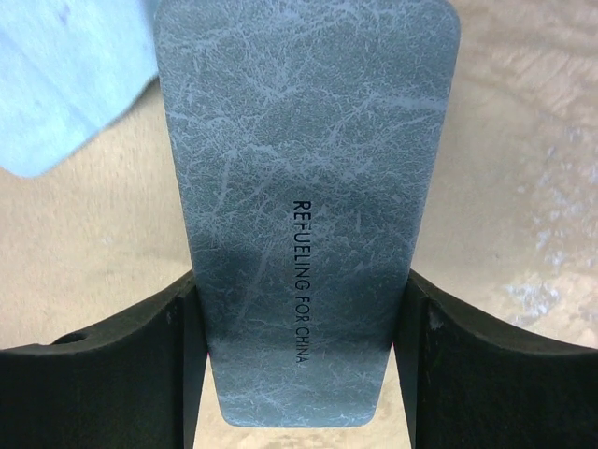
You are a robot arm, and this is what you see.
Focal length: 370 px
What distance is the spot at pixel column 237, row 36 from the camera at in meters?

0.073 m

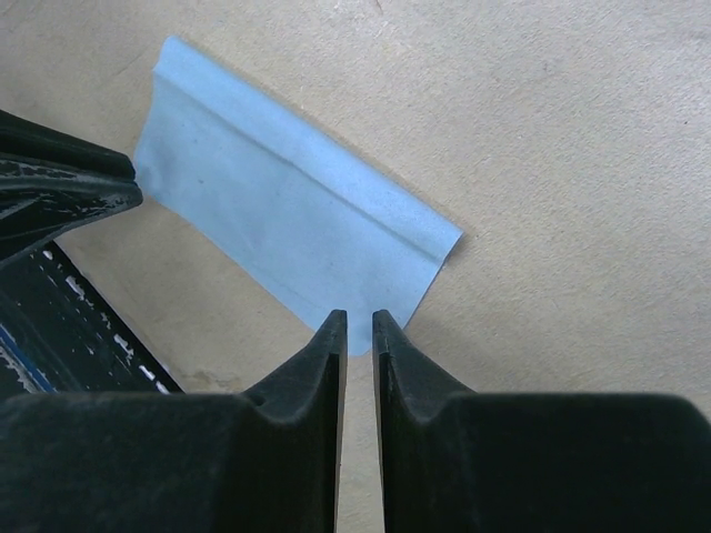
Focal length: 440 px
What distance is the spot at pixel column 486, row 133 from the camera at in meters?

0.148 m

